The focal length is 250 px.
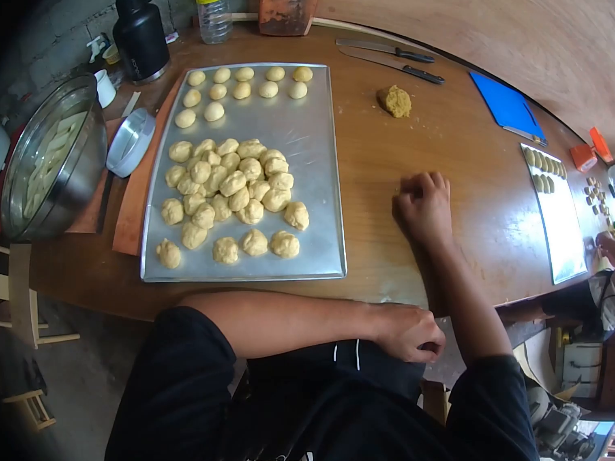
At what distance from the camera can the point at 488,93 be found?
1.899ft

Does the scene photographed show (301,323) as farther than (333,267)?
No

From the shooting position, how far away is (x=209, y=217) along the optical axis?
34.1 cm

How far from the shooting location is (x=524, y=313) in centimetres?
84.4

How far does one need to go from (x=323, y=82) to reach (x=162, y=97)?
36.6 cm

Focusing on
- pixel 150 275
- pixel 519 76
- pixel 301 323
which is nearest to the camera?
pixel 301 323

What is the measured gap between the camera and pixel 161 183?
0.37 meters

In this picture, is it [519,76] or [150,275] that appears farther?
[519,76]

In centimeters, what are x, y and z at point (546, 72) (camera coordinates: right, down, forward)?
(84.0, -60.9, 44.5)

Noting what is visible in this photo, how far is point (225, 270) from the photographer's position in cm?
34.5

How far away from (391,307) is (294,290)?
0.15 meters

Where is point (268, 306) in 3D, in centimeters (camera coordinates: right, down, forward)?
(-5.0, 9.3, 29.9)

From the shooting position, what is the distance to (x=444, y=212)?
365mm

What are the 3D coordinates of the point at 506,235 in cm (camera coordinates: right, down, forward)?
(45.9, 1.0, 44.6)

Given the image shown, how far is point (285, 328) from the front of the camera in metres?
0.29

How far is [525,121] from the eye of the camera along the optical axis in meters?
0.59

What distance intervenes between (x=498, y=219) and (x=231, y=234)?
22.07 inches

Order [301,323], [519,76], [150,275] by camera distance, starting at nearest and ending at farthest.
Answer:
[301,323], [150,275], [519,76]

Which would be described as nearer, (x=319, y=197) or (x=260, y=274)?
(x=260, y=274)

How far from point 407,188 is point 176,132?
0.45 meters

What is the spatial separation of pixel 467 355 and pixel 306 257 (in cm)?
30.9

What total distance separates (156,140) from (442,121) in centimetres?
64.1

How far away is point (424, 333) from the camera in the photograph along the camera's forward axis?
29.7 centimetres
